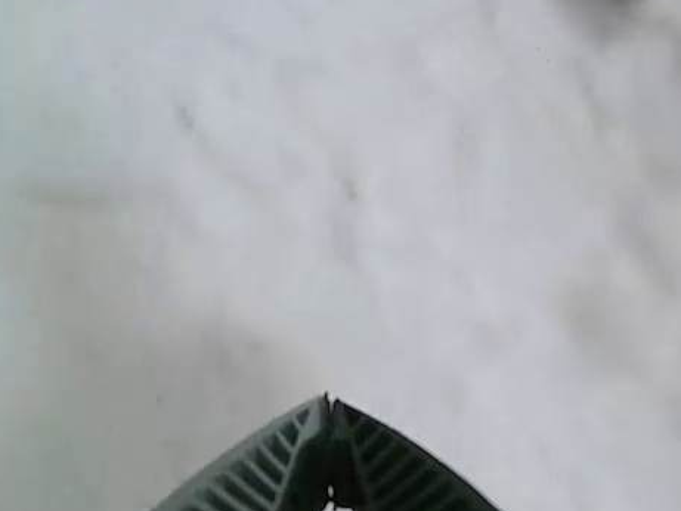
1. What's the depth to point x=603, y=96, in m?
about 0.151 meters
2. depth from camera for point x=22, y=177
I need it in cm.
about 18.1 centimeters
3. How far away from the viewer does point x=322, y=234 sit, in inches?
about 6.4 inches
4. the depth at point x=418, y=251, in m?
about 0.157 meters
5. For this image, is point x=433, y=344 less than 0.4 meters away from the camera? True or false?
true
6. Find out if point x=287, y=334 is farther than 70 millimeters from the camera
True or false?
true
